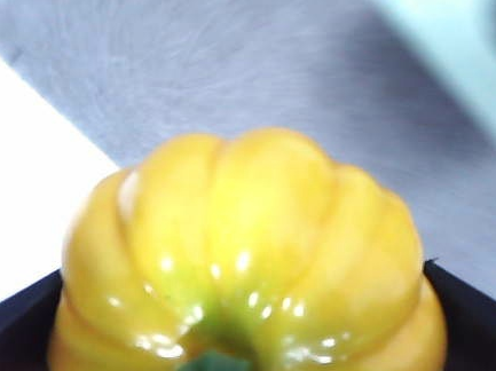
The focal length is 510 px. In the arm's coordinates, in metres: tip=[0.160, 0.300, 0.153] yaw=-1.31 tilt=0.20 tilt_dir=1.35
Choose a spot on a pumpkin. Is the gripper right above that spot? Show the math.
Pumpkin: at (246, 281)
Where the gripper would land: (248, 282)
Error right in the picture ≈ 0.004 m
Error up in the picture ≈ 0.019 m
Picture right, in the arm's axes = (cos(yaw), sin(yaw)) = (cos(-1.31), sin(-1.31)) = (0.258, -0.966)
Picture up, in the arm's axes = (-sin(yaw), cos(yaw)) = (0.966, 0.258)
Move = error right × picture right + error up × picture up = 0.004 × (0.258, -0.966) + 0.019 × (0.966, 0.258) = (0.019, 0.001) m
New position = tip + move = (0.160, 0.300) + (0.019, 0.001) = (0.179, 0.301) m
Distance to move = √(0.019² + 0.001²) = 0.019 m
Lined up (within 0.02 m)? 0.019 < 0.02, so yes
